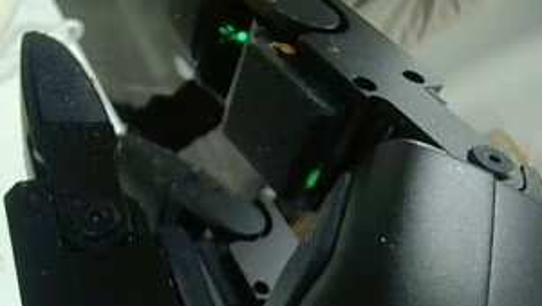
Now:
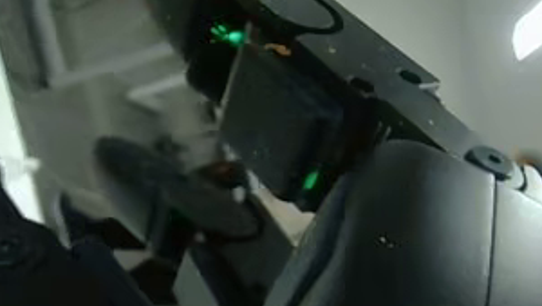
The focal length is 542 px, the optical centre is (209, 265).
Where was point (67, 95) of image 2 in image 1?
out of view
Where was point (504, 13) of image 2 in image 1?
out of view
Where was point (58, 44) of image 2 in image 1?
out of view
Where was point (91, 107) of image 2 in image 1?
out of view
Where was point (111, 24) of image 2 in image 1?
out of view
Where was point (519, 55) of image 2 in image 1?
out of view
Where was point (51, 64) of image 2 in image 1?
out of view
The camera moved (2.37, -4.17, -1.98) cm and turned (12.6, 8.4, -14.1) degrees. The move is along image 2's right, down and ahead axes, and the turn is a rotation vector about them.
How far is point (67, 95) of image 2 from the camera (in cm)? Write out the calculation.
Same point in image 1: out of view, so can't triangulate
Depth ~ 262.0 cm
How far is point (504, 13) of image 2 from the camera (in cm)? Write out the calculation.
Same point in image 1: out of view, so can't triangulate
Depth ~ 327.2 cm
